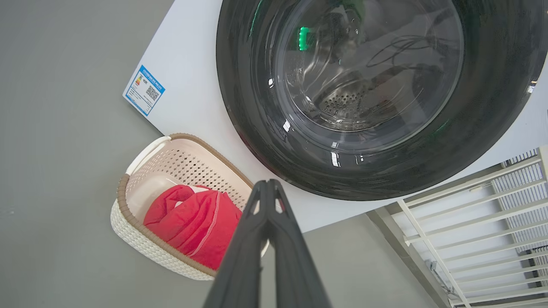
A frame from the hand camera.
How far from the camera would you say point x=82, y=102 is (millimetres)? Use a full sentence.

Measured from the camera, point x=82, y=102 is 428 millimetres away.

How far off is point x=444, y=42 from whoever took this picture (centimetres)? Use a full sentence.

Point x=444, y=42 lies at roughly 28.7 centimetres from the camera.

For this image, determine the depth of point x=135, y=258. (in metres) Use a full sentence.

The distance between the lens and point x=135, y=258 is 0.370 metres.

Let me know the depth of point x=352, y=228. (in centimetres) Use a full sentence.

The estimated depth of point x=352, y=228 from the camera is 109.0 centimetres.

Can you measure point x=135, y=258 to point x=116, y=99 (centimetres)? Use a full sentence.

distance from point x=135, y=258 to point x=116, y=99 is roughly 35.9 centimetres

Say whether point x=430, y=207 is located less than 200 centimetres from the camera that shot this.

yes

